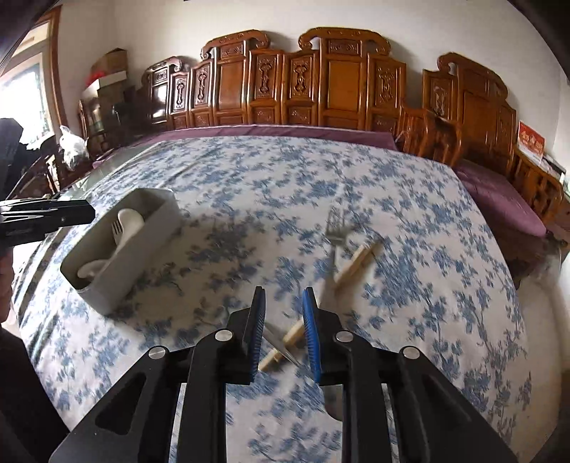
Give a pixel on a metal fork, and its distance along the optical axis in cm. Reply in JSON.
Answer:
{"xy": [335, 228], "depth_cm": 30.4}

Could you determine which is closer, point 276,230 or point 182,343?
point 182,343

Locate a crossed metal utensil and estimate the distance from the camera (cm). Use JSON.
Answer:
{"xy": [281, 347], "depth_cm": 18.5}

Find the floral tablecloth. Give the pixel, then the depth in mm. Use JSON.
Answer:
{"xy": [410, 199], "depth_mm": 357}

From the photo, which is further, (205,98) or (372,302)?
(205,98)

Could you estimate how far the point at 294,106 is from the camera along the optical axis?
1.102m

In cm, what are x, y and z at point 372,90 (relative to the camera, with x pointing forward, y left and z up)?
(91.4, -47.8, 81.4)

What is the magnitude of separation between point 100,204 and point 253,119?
1.081 m

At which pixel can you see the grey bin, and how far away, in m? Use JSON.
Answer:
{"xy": [143, 249], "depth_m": 0.248}

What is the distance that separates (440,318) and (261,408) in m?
0.206

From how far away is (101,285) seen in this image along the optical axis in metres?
0.185

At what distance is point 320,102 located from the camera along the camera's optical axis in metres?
1.046

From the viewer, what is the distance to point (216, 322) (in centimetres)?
20.7

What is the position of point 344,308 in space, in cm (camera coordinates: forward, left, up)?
(21.3, -6.3, -7.0)

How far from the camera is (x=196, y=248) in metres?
0.287

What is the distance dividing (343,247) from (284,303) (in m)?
0.110

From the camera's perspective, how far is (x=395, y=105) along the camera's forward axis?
2.988ft

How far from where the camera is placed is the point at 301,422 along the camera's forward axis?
133 millimetres

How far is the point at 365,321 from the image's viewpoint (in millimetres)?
200

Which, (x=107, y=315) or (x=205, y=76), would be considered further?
(x=205, y=76)

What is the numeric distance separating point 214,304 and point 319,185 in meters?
0.278
